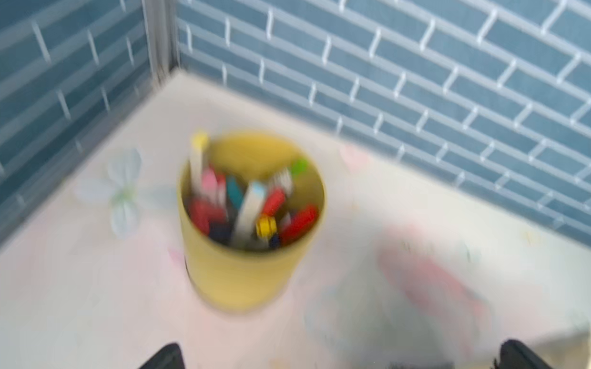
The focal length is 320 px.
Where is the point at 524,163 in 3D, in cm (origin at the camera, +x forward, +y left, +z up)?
(50.3, -40.0, 3.4)

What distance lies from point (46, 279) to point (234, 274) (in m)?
0.199

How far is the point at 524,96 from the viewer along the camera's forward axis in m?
0.430

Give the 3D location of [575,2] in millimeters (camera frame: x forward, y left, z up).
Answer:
(331, -348, 211)

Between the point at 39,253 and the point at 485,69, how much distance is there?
575 mm

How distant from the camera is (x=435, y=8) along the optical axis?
0.393m

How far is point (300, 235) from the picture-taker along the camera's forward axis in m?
0.303

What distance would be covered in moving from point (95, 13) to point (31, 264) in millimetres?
289

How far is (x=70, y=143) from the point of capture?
484 mm

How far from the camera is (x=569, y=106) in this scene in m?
0.417

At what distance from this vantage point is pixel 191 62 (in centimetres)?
59.7

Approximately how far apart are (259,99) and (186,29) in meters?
0.158

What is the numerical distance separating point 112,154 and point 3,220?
0.405ft

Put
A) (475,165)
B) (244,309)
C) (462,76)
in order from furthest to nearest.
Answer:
(475,165) > (462,76) > (244,309)

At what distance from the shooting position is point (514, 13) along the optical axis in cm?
36.3

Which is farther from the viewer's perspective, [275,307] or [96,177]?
[96,177]

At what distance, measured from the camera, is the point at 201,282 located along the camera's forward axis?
1.086 feet

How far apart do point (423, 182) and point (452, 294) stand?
0.570 feet

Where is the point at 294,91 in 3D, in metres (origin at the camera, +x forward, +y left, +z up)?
(0.565, -0.001, 0.155)

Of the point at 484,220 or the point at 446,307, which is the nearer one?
the point at 446,307

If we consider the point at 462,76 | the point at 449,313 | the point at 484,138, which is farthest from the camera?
the point at 484,138

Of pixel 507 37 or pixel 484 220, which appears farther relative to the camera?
pixel 484 220

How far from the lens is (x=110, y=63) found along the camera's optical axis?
501 mm
